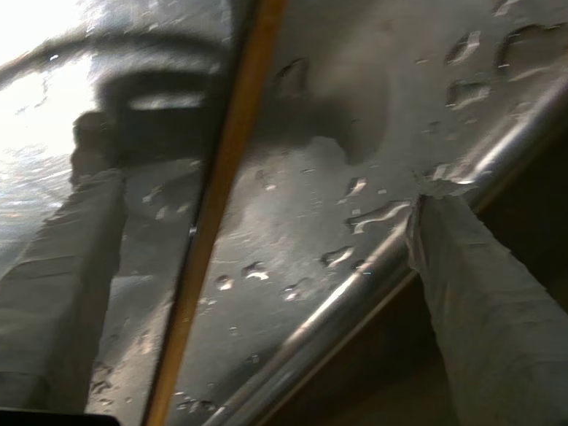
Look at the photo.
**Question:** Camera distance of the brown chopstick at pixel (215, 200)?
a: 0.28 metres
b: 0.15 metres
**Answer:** b

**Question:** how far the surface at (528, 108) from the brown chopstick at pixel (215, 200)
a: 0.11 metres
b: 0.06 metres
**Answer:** a

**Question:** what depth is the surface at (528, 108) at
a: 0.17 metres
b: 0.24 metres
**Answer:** a

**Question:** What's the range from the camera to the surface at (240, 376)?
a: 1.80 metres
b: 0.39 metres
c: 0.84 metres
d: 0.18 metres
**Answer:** d

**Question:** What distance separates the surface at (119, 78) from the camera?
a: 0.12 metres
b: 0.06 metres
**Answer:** a

